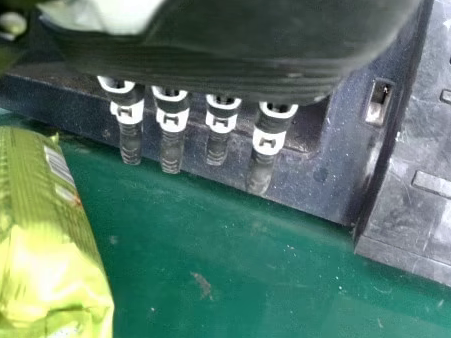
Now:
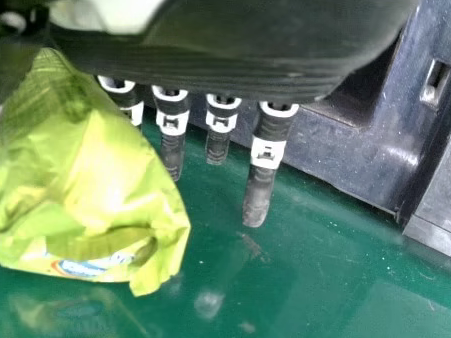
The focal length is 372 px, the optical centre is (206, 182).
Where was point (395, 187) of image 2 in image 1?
[349, 205]
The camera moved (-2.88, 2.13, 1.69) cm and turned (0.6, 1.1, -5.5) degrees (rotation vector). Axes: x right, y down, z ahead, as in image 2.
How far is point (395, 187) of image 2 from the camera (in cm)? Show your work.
Same point in image 1: (349, 205)
Lens distortion: too large to triangulate
Estimated depth ≈ 19.7 cm
